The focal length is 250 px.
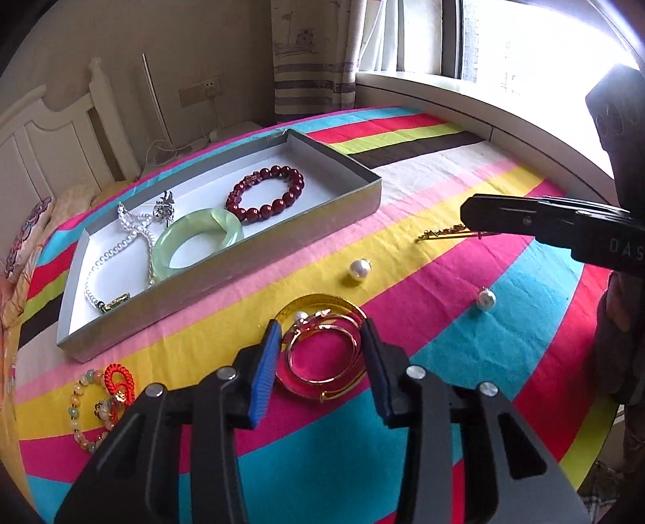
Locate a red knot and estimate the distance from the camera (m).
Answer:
(130, 386), 0.106 m

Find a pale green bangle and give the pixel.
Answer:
(197, 244)

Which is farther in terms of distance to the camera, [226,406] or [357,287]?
[357,287]

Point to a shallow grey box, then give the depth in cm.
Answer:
(225, 258), 14.4 cm

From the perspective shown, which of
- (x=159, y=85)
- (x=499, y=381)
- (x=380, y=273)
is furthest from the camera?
(x=159, y=85)

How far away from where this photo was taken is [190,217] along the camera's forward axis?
184mm

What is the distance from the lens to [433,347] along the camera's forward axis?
0.401 ft

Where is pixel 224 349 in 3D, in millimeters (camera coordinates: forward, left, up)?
(130, 56, -51)

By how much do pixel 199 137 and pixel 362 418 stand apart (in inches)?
43.20

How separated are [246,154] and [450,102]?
38.9cm

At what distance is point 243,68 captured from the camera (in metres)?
0.755

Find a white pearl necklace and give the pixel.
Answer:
[120, 250]

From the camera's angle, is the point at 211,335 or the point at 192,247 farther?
the point at 192,247

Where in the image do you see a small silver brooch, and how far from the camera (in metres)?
(166, 207), 0.212 metres

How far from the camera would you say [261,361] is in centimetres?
8.3

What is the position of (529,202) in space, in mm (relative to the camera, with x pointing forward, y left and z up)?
(90, -104, 30)

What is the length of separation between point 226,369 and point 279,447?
0.056 m

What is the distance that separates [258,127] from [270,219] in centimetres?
81.4

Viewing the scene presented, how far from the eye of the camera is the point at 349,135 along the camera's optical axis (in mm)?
327

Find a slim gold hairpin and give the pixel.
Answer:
(444, 234)

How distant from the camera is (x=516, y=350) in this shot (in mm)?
111

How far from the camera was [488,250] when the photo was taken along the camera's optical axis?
166 mm

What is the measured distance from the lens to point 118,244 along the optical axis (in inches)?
7.46
